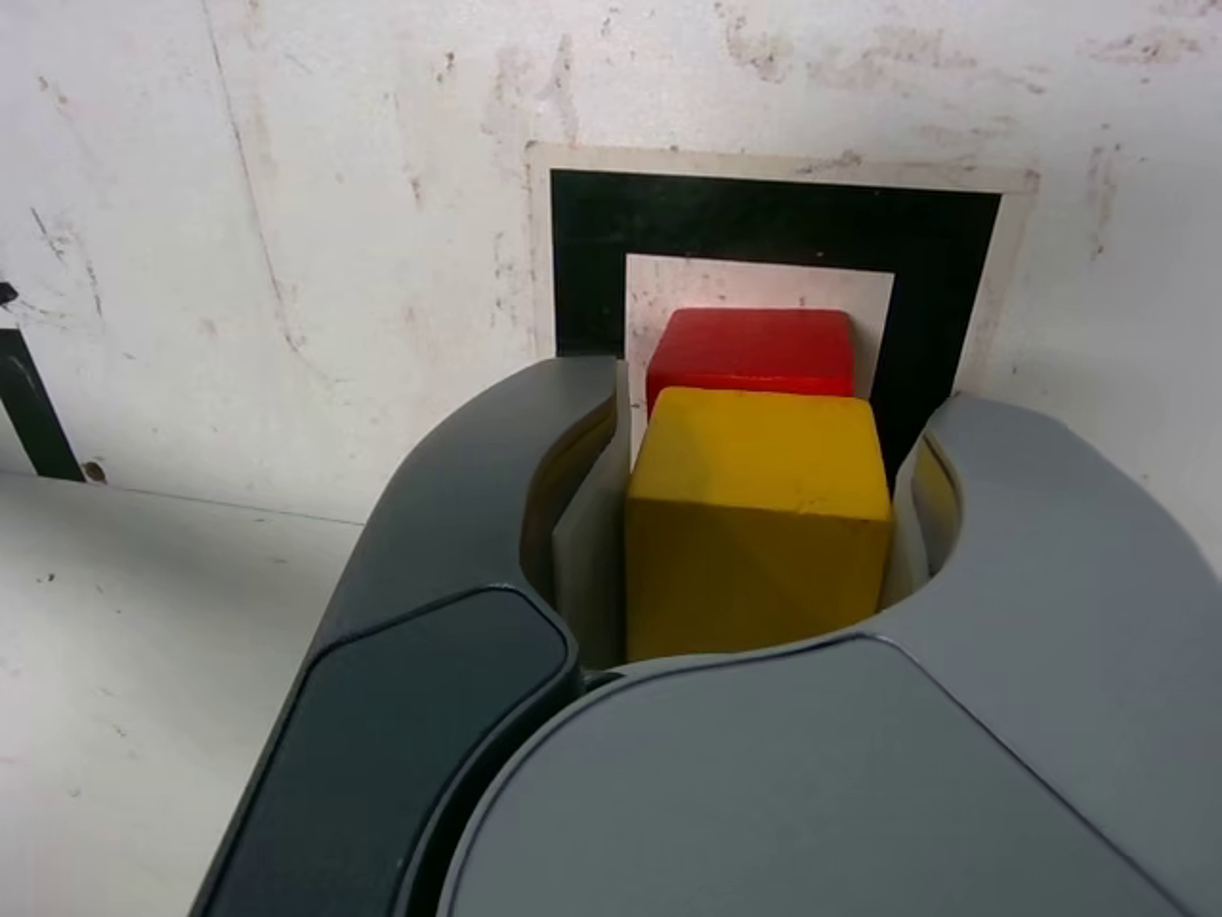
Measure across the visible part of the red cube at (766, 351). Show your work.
Physical size ~ 4.3 cm
Edges: (650, 362), (852, 344)
Size in pixels = sqrt((852 - 650)**2 + (362 - 344)**2) = 203 px
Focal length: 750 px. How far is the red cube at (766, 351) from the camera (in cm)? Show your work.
Distance from the camera = focal length * physical size / size in pixels = 750 * 4.3 / 203 = 15.9 cm
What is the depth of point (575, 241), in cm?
17.7
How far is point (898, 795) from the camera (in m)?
0.054
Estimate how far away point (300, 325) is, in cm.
20.5
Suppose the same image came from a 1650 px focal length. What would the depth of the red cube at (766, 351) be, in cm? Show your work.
Distance from the camera = focal length * physical size / size in pixels = 1650 * 4.3 / 203 = 35.0 cm
